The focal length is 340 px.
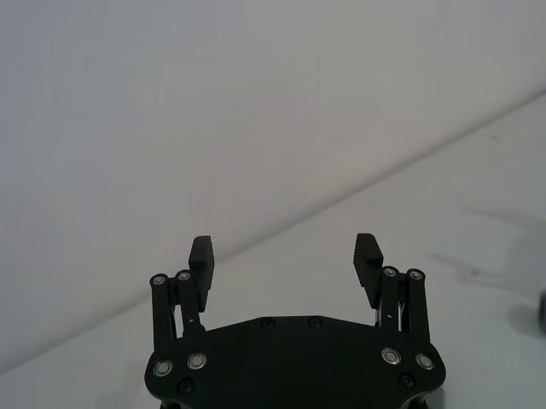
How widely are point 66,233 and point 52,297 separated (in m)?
0.073

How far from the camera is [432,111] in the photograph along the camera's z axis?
49.8 centimetres

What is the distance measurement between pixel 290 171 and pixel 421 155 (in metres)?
0.229

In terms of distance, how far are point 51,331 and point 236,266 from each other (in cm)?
19.9

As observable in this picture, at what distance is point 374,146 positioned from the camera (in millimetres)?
467

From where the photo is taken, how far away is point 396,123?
47.3 centimetres

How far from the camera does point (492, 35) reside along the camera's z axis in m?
0.489

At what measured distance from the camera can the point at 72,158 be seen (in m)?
0.284

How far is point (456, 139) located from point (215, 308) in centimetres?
47.1

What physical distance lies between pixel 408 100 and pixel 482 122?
0.197m

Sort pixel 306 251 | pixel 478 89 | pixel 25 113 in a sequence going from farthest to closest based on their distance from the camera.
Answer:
pixel 478 89 > pixel 306 251 > pixel 25 113

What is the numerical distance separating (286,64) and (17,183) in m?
0.271

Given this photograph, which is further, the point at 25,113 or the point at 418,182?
the point at 418,182

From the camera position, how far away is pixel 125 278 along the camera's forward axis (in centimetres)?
35.1

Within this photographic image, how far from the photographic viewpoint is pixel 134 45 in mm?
274

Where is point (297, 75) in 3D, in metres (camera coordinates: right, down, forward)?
(0.027, -0.143, 0.366)

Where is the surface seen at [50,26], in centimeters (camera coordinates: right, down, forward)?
(-16.2, -13.1, 24.3)

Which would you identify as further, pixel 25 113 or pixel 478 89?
pixel 478 89

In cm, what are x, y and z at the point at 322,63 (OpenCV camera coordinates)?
(5.7, -16.0, 37.6)

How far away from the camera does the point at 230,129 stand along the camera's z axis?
1.148 feet

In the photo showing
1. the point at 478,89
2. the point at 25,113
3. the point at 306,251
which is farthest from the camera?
the point at 478,89

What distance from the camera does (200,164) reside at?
0.346 meters

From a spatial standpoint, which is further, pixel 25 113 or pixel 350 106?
pixel 350 106
